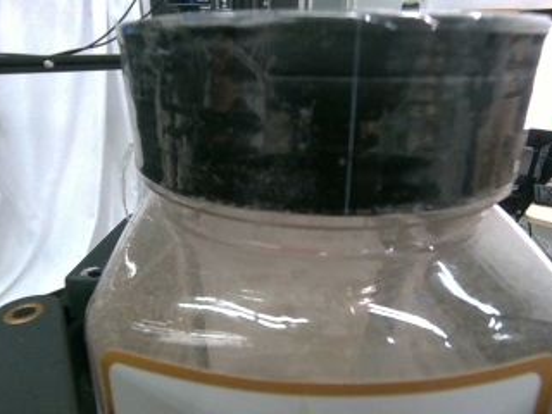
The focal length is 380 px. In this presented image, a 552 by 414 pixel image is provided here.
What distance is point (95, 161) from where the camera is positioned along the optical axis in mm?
1686

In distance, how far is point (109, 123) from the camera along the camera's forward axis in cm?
166.9

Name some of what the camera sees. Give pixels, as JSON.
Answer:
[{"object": "jar", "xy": [333, 292]}]

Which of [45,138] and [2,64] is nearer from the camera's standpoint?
[2,64]

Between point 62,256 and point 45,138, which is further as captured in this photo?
point 62,256

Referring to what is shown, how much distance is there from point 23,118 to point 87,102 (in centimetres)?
25.5

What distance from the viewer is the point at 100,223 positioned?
1.751m

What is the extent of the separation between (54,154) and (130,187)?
35.1cm

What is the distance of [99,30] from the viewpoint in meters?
1.610

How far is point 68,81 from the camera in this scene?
1574 millimetres

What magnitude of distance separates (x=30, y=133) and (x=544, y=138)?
277.9 centimetres

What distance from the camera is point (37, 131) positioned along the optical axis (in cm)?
153.2

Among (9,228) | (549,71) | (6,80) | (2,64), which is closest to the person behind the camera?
(2,64)

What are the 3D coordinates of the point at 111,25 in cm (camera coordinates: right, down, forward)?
(-72.9, -80.5, 162.8)

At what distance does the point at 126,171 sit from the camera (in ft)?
5.807

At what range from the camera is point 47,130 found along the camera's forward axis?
1559 millimetres

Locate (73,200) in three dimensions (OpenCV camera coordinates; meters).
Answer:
(-0.925, -0.027, 1.681)

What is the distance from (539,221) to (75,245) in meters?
1.796
